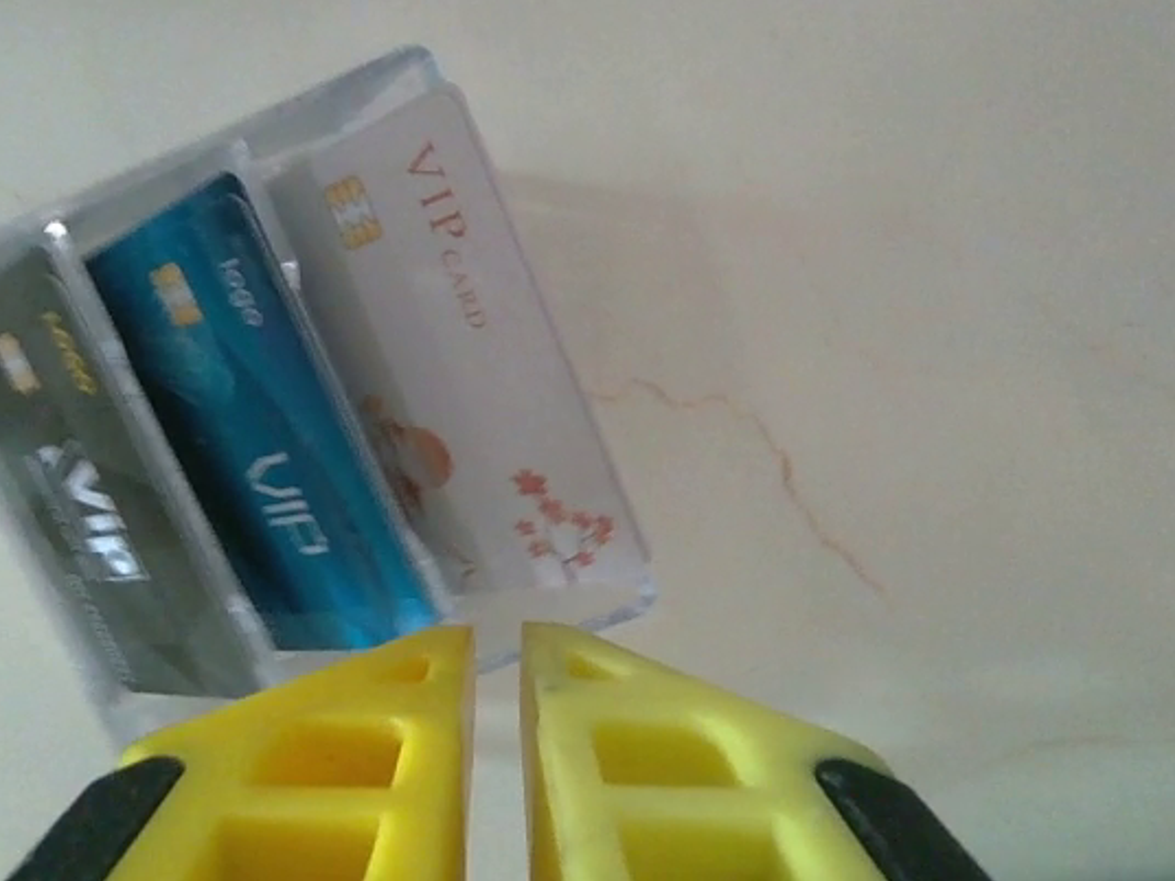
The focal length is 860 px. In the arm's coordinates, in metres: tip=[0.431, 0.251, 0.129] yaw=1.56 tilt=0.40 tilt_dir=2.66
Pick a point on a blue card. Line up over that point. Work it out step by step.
Blue card: pixel (261, 426)
Where the gripper would land: (429, 507)
Error right in the image ≈ -0.029 m
Error up in the image ≈ 0.015 m
Image right, in the arm's axes = (cos(yaw), sin(yaw)) = (cos(1.56), sin(1.56)) = (0.011, 1.000)
Image up, in the arm's axes = (-sin(yaw), cos(yaw)) = (-1.000, 0.011)
Move = error right · image right + error up · image up = -0.029 · (0.011, 1.000) + 0.015 · (-1.000, 0.011) = (-0.015, -0.029) m
Target = tip + move = (0.431, 0.251) + (-0.015, -0.029) = (0.416, 0.222) m
Distance to move = √((-0.015)² + (-0.029)²) = 0.033 m
Lined up already (within 0.02 m)? 0.033 ≥ 0.02, so no
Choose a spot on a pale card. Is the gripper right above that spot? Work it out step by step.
Pale card: pixel (470, 360)
Where the gripper would land: (429, 507)
Error right in the image ≈ 0.006 m
Error up in the image ≈ 0.027 m
Image right, in the arm's axes = (cos(yaw), sin(yaw)) = (cos(1.56), sin(1.56)) = (0.011, 1.000)
Image up, in the arm's axes = (-sin(yaw), cos(yaw)) = (-1.000, 0.011)
Move = error right · image right + error up · image up = 0.006 · (0.011, 1.000) + 0.027 · (-1.000, 0.011) = (-0.027, 0.006) m
Target = tip + move = (0.431, 0.251) + (-0.027, 0.006) = (0.404, 0.257) m
Distance to move = √((-0.027)² + 0.006²) = 0.028 m
Lined up (within 0.02 m)? 0.028 ≥ 0.02, so no
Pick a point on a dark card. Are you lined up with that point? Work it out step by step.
Dark card: pixel (75, 470)
Where the gripper would land: (429, 507)
Error right in the image ≈ -0.066 m
Error up in the image ≈ 0.004 m
Image right, in the arm's axes = (cos(yaw), sin(yaw)) = (cos(1.56), sin(1.56)) = (0.011, 1.000)
Image up, in the arm's axes = (-sin(yaw), cos(yaw)) = (-1.000, 0.011)
Move = error right · image right + error up · image up = -0.066 · (0.011, 1.000) + 0.004 · (-1.000, 0.011) = (-0.005, -0.066) m
Target = tip + move = (0.431, 0.251) + (-0.005, -0.066) = (0.426, 0.185) m
Distance to move = √((-0.005)² + (-0.066)²) = 0.066 m
Lined up (within 0.02 m)? 0.066 ≥ 0.02, so no
